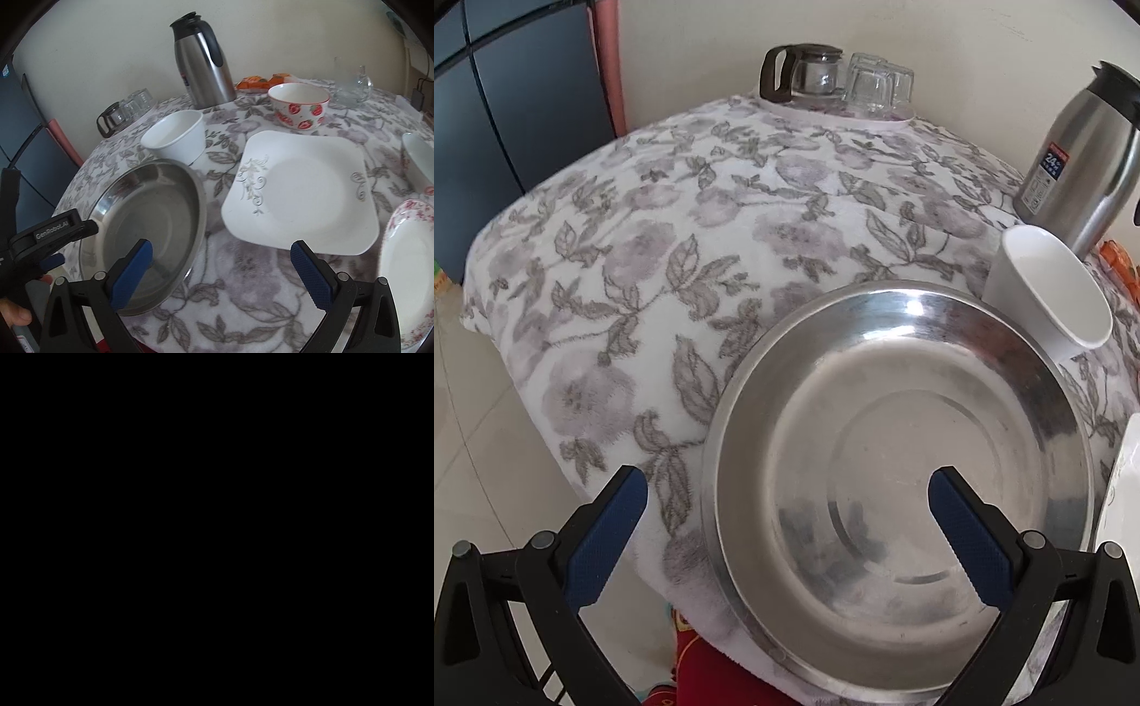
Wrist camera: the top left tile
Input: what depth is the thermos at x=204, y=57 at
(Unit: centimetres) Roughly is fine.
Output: 30
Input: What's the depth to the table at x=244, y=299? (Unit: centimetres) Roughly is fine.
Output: 13
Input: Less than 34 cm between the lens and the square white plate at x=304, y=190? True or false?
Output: true
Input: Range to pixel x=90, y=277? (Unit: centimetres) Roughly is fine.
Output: 16
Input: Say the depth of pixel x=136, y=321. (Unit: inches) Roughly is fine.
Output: 5
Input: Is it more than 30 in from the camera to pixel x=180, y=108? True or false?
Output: false
